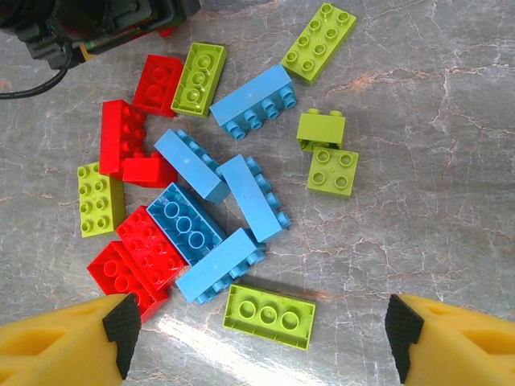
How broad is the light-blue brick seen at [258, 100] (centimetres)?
3.2 cm.
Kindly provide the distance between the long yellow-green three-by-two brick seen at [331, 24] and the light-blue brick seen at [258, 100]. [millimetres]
93 mm.
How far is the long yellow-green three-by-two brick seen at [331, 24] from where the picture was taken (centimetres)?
25.4 cm.
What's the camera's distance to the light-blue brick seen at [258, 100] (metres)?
0.234 m.
